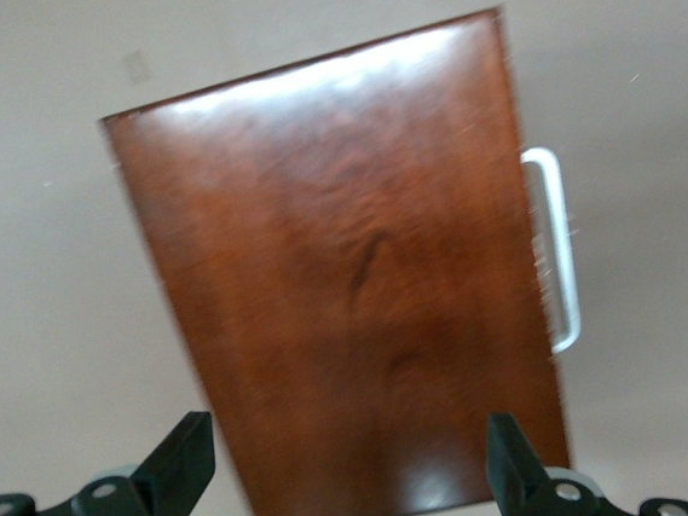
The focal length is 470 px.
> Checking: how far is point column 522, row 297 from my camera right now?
314 millimetres.
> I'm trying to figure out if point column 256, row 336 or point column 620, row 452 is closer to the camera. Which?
Point column 256, row 336.
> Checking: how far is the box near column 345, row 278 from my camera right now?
318 millimetres.
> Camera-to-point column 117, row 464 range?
622 millimetres.
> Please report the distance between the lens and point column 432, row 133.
291 millimetres.
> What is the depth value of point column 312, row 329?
330 millimetres.
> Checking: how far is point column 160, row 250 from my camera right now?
322 millimetres.
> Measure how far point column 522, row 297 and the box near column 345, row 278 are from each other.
122 millimetres.
